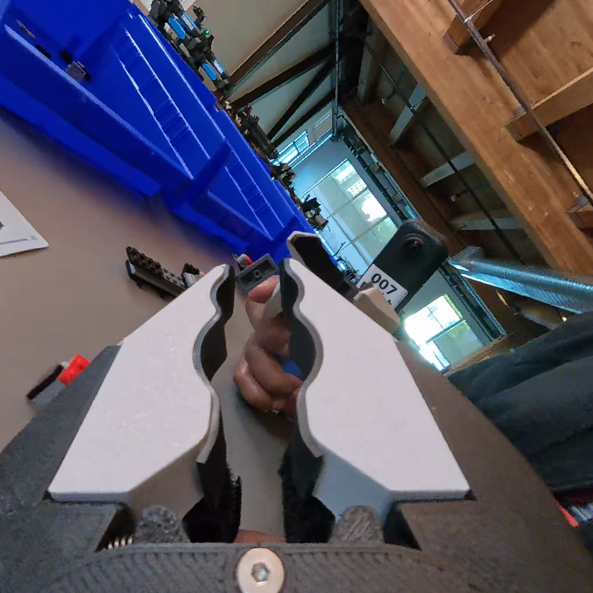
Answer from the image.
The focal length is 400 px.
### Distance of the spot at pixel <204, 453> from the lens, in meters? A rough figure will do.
0.07 meters.

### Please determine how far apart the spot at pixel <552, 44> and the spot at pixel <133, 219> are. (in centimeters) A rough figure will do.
474 centimeters.

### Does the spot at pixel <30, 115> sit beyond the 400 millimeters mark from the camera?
No.

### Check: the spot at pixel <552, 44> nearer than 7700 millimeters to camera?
Yes.

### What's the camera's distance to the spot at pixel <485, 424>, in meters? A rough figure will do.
0.08 meters.

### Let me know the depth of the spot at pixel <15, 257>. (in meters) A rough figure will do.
0.19 meters.

